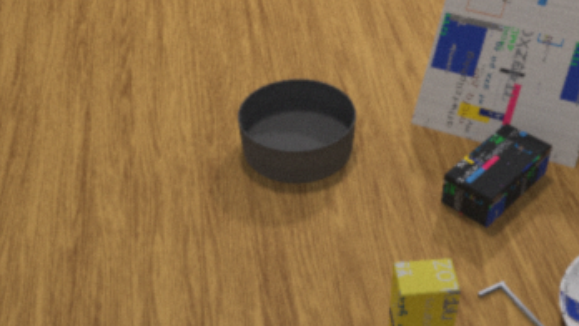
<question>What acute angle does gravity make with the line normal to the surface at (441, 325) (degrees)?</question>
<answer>~90 deg.</answer>
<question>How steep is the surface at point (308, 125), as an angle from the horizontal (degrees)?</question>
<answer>~0 deg.</answer>
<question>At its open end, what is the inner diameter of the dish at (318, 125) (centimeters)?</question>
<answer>~10.1 centimetres.</answer>
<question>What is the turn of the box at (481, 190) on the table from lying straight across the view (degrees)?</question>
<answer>~46 deg.</answer>
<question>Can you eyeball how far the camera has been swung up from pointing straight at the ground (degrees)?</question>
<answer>~49 deg.</answer>
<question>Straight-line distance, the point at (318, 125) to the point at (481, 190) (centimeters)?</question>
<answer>~17.7 centimetres.</answer>
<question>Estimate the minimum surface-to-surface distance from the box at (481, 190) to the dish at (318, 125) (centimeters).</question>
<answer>~9.1 centimetres.</answer>
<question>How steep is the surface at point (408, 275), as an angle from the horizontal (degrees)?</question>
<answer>~0 deg.</answer>
